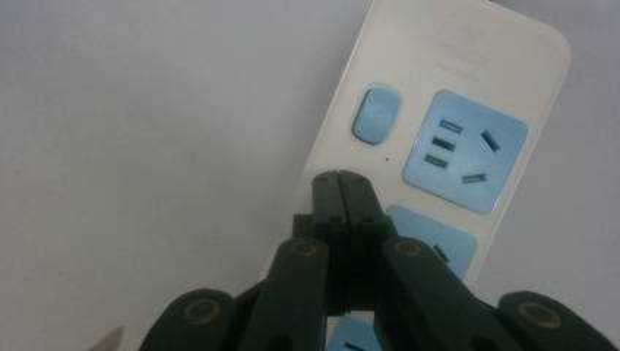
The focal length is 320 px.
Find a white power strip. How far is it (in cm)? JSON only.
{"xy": [470, 110], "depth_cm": 10.8}
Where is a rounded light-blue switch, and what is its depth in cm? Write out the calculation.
Location: (376, 116)
Edge pixels: (364, 142), (388, 88)
Apparent span = √((388 − 364)² + (142 − 88)²) = 59 px
True span ≈ 2.0 cm
Depth = focal length × true span / apparent span = 320 × 2.0 / 59 = 10.8 cm
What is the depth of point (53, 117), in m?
0.140
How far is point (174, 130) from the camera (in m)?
0.140
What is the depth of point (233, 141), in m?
0.140
